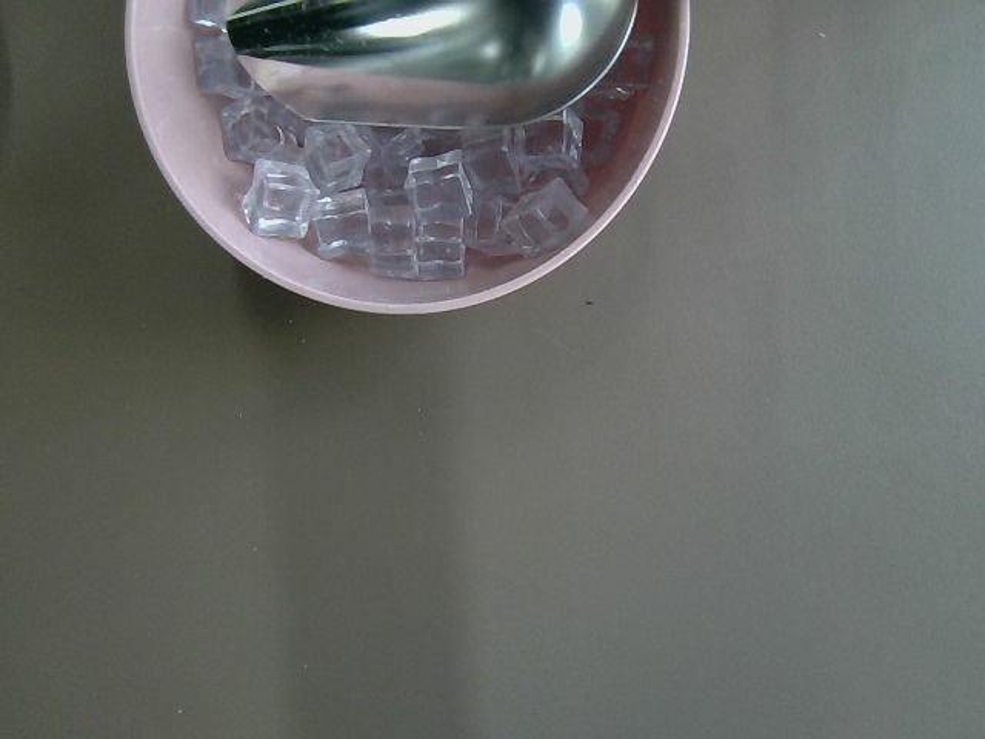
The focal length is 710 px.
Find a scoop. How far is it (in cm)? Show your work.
Pixel: (380, 62)
Edge pixels: (242, 63), (611, 63)
Span in pixels = 611 - 242 = 369 px
Physical span ≈ 13.7 cm
Distance = focal length × physical span / span in pixels = 710 × 13.7 / 369 = 26.4 cm
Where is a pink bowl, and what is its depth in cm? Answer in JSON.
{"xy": [179, 119], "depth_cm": 27.1}
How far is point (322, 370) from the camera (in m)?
0.352
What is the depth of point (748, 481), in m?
0.342
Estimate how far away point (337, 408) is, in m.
0.353
